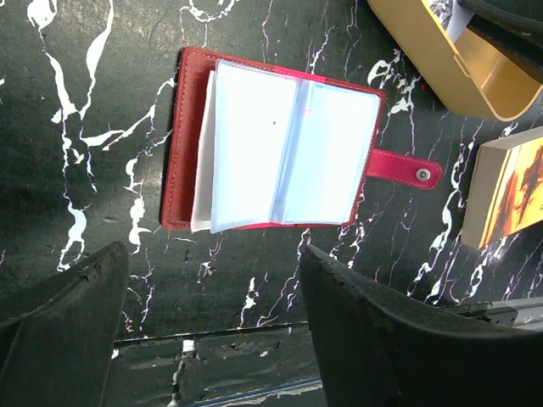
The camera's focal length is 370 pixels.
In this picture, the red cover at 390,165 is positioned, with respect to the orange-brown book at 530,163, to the left.
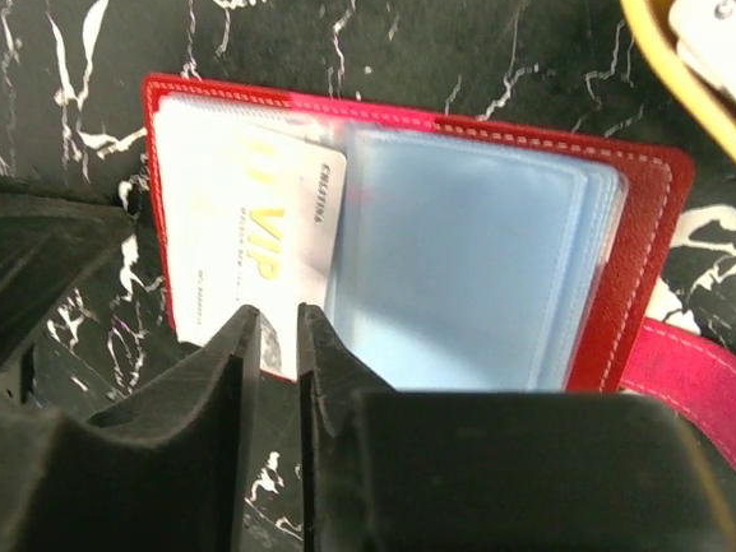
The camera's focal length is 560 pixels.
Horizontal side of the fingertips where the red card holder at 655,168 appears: right
